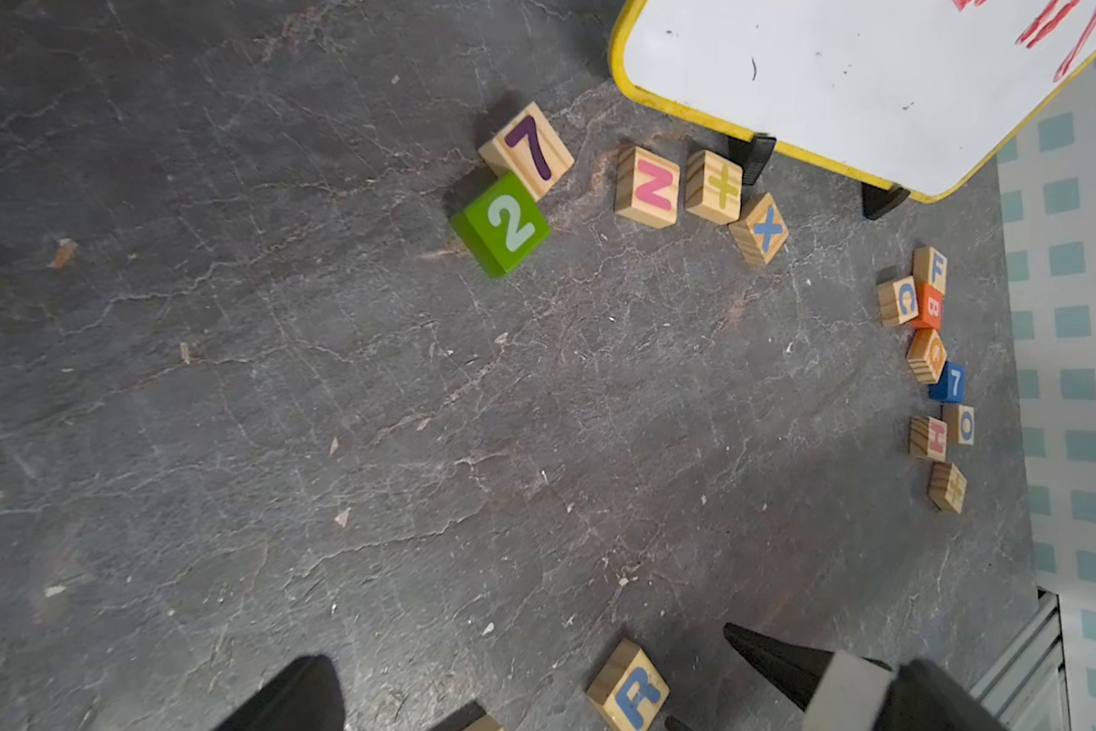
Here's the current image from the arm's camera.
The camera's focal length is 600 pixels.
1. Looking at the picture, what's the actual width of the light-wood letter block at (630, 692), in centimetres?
3.4 cm
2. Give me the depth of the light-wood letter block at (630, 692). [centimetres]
27.6 cm
